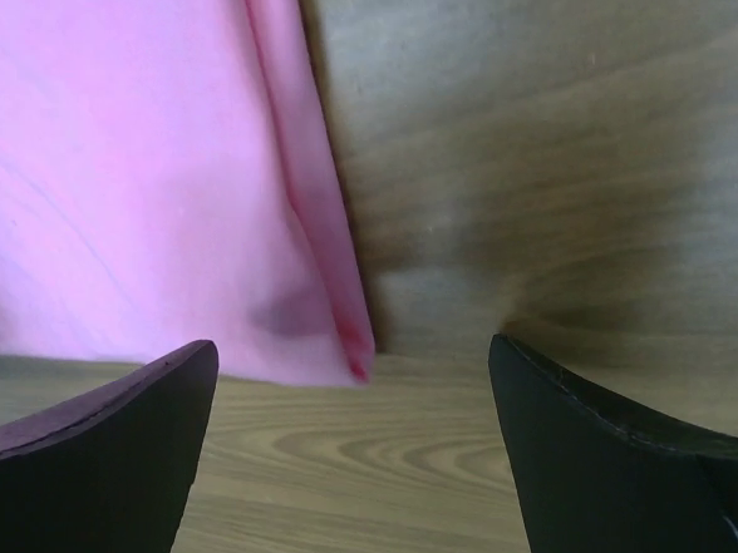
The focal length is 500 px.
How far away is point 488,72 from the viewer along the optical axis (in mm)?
117

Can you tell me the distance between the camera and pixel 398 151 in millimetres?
135

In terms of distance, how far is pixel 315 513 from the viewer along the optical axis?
9.69 inches

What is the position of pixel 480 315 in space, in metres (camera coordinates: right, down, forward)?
(0.034, 0.012, 0.150)

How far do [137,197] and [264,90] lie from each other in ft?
0.23

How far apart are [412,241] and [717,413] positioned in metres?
0.10

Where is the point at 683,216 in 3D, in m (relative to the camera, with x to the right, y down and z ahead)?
(0.073, -0.014, 0.115)

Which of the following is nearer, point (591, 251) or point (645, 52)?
point (645, 52)

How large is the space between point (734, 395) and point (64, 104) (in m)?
0.22

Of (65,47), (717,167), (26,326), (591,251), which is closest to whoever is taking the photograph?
(717,167)

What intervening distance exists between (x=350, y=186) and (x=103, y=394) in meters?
0.08

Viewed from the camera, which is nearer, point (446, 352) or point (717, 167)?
point (717, 167)

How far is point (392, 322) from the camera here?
16.6 cm

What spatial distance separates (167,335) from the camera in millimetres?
202

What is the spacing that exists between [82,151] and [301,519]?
0.20 meters

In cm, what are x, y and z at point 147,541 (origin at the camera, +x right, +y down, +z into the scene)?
(-4.6, 5.5, 10.2)

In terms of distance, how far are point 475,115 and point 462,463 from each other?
127 millimetres

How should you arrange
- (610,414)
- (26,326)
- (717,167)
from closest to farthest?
(610,414), (717,167), (26,326)

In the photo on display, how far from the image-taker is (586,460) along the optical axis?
8.3 cm

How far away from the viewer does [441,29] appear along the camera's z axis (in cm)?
11.7

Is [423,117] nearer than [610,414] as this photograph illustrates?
No

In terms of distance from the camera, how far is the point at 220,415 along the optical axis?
0.24m

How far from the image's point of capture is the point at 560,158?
0.12 metres
